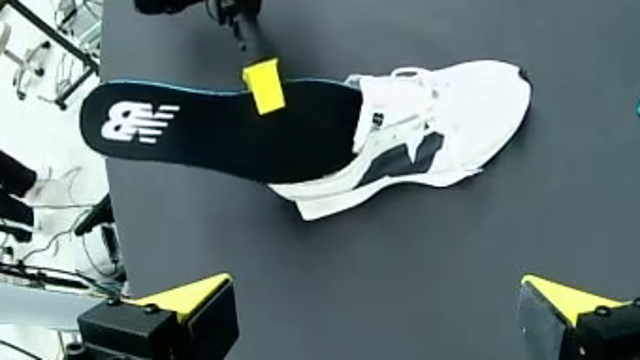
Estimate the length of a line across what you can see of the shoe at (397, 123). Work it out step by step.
Physical span ~ 10.7 cm
Edges: (386, 77), (412, 181)
Apparent span = sqrt((412 - 386)**2 + (181 - 77)**2) = 107 px
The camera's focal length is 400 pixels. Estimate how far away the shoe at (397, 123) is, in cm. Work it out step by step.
Depth = focal length * physical span / apparent span = 400 * 10.7 / 107 = 40.0 cm
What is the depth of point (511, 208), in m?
0.395
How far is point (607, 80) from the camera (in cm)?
42.5
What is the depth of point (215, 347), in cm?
9.3
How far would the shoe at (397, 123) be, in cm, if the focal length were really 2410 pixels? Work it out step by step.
Depth = focal length * physical span / apparent span = 2410 * 10.7 / 107 = 241.0 cm
